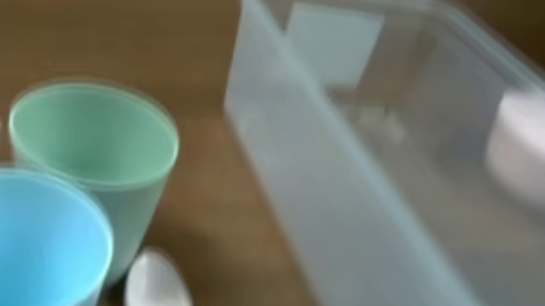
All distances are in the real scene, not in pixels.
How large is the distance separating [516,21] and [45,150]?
0.754 metres

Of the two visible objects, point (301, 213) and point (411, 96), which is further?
point (411, 96)

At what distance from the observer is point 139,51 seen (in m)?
0.516

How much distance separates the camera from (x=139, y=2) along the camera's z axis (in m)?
0.592

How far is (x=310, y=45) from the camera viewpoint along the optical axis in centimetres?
48.2

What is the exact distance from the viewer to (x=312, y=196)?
34.4cm

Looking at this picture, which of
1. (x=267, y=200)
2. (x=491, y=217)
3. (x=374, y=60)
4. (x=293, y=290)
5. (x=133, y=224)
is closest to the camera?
(x=133, y=224)

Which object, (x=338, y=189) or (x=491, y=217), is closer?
(x=338, y=189)

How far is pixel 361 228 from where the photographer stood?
0.293 metres

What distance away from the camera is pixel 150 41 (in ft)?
1.754

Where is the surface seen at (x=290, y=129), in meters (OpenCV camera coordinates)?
(0.009, -0.013, 0.368)

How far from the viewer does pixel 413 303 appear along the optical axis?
25.5cm

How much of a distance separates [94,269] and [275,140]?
7.49 inches

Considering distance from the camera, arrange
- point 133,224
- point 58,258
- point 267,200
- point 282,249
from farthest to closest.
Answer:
point 267,200 → point 282,249 → point 133,224 → point 58,258

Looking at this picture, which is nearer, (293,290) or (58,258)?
(58,258)

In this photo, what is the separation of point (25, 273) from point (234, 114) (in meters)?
0.237

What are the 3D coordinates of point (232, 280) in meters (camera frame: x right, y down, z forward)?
(-0.023, 0.072, 0.335)

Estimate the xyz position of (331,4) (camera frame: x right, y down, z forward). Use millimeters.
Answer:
(42, -110, 476)

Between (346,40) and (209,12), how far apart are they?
0.607 ft

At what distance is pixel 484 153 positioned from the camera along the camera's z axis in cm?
47.0

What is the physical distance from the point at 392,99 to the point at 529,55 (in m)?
0.325

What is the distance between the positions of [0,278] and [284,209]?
0.612ft

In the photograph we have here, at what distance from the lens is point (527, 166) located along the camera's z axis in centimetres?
44.9
